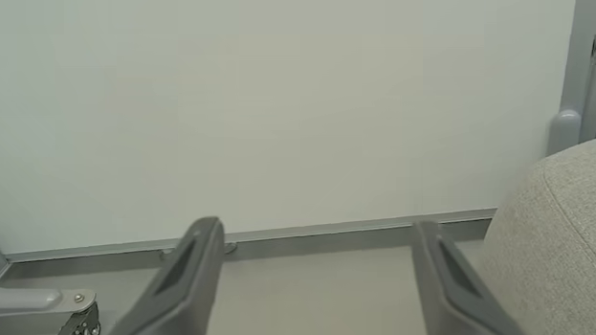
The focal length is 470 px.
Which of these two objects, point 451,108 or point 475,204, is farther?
point 475,204

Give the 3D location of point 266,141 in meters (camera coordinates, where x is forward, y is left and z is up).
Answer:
(0.698, 0.046, 0.038)

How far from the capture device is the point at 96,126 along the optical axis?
0.700m

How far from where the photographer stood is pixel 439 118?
0.666 m

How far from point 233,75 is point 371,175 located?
25.5 cm

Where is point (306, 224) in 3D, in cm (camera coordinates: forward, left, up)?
(77.6, -1.5, -9.5)

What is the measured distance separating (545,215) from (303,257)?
52.1cm

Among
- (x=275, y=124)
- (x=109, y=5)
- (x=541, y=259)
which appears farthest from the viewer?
(x=275, y=124)

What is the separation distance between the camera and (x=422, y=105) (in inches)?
25.93

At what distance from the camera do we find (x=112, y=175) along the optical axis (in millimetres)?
745

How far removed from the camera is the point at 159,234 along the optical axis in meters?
0.806

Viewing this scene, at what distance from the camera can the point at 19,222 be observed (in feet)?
2.638

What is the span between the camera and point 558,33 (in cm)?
59.9

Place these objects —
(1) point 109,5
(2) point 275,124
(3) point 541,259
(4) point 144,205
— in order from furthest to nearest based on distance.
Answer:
(4) point 144,205, (2) point 275,124, (1) point 109,5, (3) point 541,259

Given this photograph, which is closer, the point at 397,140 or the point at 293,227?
the point at 397,140

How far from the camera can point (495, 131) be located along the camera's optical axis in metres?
0.673

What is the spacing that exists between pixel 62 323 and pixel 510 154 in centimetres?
75.0

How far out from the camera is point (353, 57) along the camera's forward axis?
630 millimetres

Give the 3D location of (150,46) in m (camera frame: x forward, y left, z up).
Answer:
(0.634, 0.197, 0.161)

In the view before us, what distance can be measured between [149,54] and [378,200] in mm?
401

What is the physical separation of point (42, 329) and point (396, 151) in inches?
25.75

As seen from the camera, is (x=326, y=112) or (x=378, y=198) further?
(x=378, y=198)

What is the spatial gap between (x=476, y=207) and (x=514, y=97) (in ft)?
0.616
